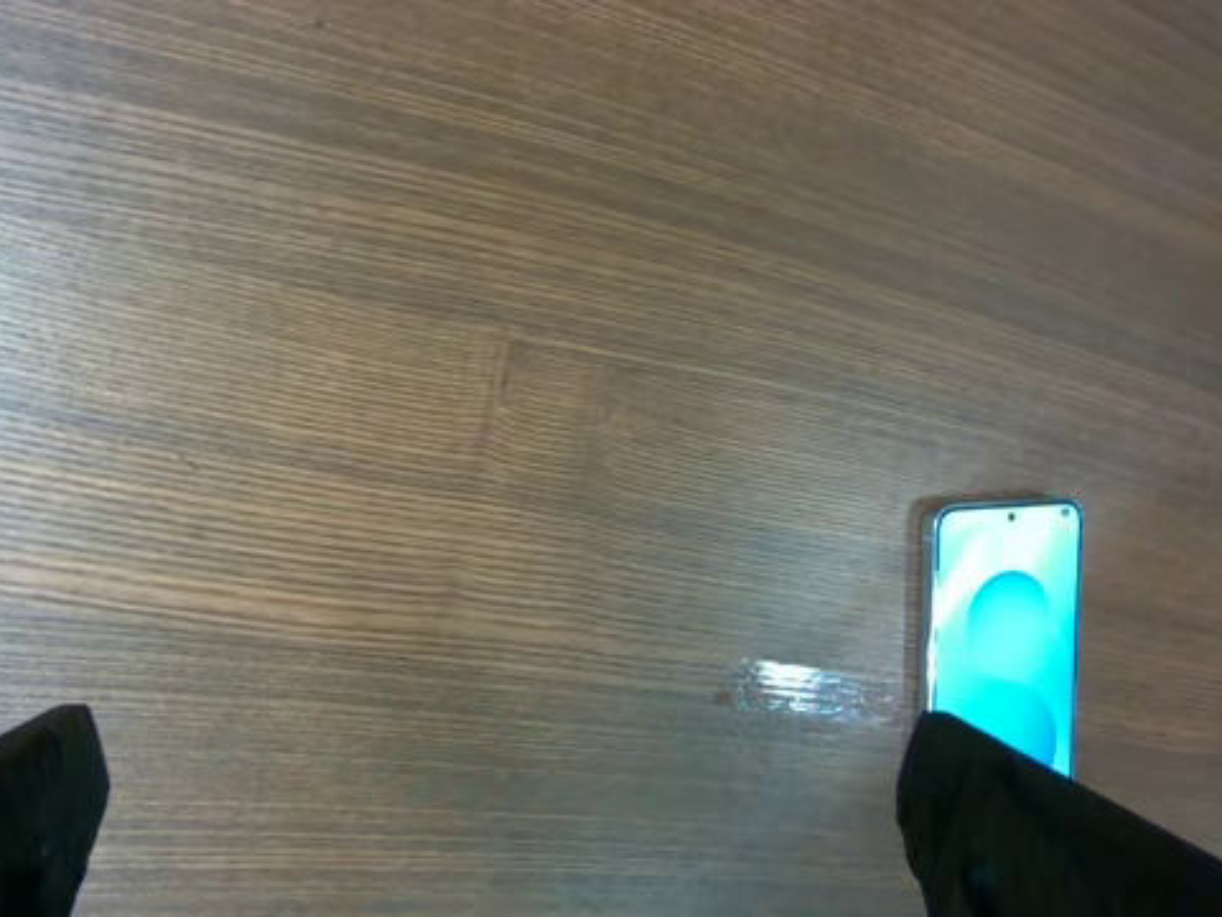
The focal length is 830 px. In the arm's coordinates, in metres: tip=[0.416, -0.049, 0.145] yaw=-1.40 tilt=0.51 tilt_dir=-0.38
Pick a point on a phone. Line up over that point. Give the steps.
Phone: at (1004, 607)
Going straight down, the gripper lands at: (362, 557)
Offset right in the image ≈ 0.237 m
Offset up in the image ≈ -0.025 m
Image right, in the arm's axes = (cos(yaw), sin(yaw)) = (cos(-1.40), sin(-1.40)) = (0.170, -0.985)
Image up, in the arm's axes = (-sin(yaw), cos(yaw)) = (0.985, 0.170)
Move = offset right × image right + offset up × image up = 0.237 × (0.170, -0.985) + (-0.025) × (0.985, 0.170) = (0.016, -0.238) m
New position = tip + move = (0.416, -0.049) + (0.016, -0.238) = (0.432, -0.287) m
Length of the move = √(0.016² + (-0.238)²) = 0.239 m
Lined up already (within 0.02 m)? 0.239 ≥ 0.02, so no
